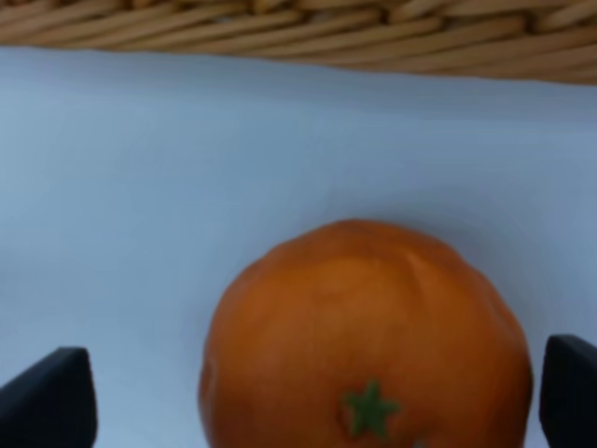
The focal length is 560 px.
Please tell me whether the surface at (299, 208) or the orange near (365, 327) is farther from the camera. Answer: The surface at (299, 208), I'd say.
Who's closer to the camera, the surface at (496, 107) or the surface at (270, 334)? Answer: the surface at (270, 334)
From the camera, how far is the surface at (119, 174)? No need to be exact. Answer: Depth: 18 cm.
